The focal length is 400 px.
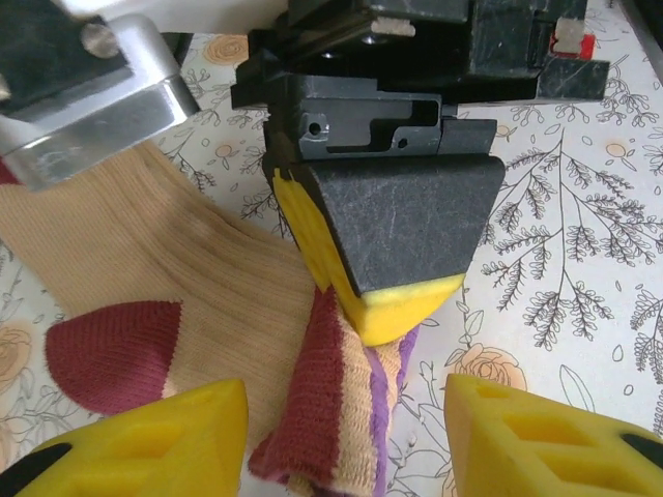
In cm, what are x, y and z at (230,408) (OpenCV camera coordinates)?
(-2.2, 3.3, 8.3)

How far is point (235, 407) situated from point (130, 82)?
0.069 m

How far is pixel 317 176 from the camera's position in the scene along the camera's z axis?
94 millimetres

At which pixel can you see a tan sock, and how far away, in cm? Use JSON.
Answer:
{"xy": [155, 249], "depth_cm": 17.8}

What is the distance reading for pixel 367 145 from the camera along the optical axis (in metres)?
0.102

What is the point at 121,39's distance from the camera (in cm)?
7.5

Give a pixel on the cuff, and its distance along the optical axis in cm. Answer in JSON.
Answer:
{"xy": [341, 414], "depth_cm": 10.9}

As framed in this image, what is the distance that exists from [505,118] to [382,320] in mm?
155

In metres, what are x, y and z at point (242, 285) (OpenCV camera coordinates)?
(-0.038, 0.015, 0.168)

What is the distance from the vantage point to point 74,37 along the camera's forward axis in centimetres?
7.2

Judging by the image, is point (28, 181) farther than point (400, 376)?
No

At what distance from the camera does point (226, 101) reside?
242 millimetres

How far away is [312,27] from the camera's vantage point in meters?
0.087

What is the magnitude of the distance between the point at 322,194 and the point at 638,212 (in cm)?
16.4

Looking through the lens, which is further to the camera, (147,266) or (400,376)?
(147,266)

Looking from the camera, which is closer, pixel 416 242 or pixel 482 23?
pixel 482 23

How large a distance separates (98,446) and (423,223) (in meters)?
0.085

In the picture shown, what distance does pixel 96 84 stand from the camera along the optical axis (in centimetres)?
7.5

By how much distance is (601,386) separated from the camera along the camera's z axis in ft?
0.474
